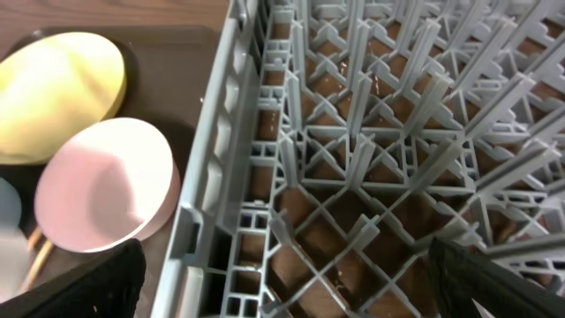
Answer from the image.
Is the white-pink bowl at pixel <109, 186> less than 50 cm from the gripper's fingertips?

yes

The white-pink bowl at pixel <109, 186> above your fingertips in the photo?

yes

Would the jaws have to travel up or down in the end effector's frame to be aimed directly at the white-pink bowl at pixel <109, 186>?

down

